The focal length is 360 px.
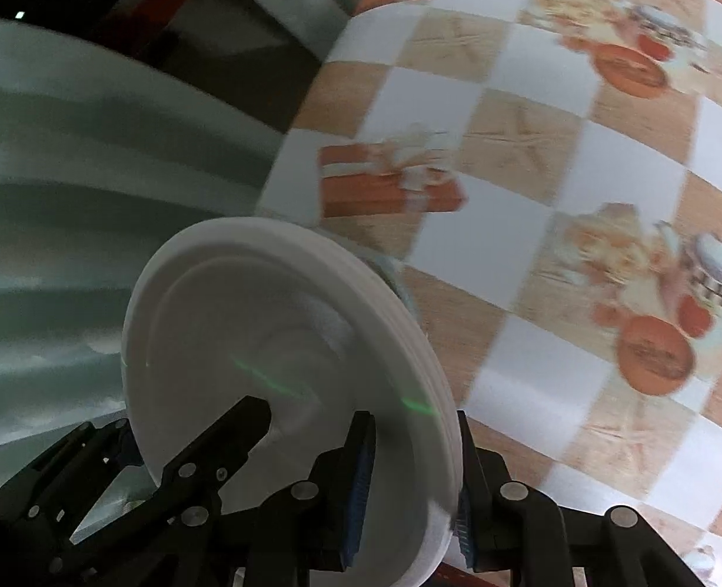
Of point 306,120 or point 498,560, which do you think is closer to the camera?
point 498,560

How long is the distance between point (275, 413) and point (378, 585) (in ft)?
0.275

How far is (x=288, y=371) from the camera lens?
0.146m

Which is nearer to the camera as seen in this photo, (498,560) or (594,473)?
(498,560)

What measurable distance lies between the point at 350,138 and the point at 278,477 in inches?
7.96

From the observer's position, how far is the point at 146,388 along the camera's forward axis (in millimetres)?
143

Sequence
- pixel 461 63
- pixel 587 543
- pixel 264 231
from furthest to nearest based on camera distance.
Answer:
pixel 461 63 > pixel 264 231 > pixel 587 543

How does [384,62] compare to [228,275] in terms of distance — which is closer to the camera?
[228,275]

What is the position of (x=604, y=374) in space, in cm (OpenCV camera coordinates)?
(12.3, 3.9, 15.2)

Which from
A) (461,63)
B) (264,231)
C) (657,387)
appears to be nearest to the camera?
(264,231)

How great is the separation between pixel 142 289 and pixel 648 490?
10.61 inches

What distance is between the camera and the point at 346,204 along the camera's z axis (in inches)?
8.85

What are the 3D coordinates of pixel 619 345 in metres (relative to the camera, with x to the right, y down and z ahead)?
(0.130, 0.024, 0.149)

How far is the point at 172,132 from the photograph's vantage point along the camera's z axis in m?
0.424

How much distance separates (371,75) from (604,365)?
0.759ft

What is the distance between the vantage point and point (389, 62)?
0.700ft

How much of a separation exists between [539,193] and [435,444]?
14.7 cm

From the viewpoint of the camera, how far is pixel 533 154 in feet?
0.563

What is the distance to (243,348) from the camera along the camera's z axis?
14.8 cm

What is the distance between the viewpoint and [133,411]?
0.141 metres

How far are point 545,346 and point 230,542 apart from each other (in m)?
0.166

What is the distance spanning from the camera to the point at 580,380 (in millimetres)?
158

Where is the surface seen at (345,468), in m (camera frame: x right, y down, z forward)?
(-0.005, 0.045, 0.086)
